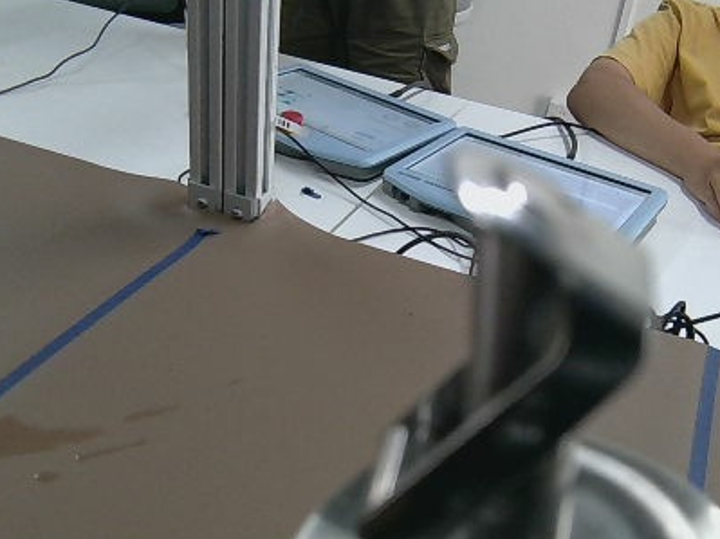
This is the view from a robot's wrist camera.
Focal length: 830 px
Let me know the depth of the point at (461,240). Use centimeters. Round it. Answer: 90
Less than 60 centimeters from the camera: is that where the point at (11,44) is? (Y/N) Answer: N.
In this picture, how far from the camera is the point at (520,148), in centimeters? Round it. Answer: 109
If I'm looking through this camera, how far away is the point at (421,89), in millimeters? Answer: 1341
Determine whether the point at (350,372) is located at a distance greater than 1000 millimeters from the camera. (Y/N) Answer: N.
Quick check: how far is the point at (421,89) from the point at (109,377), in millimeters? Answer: 929
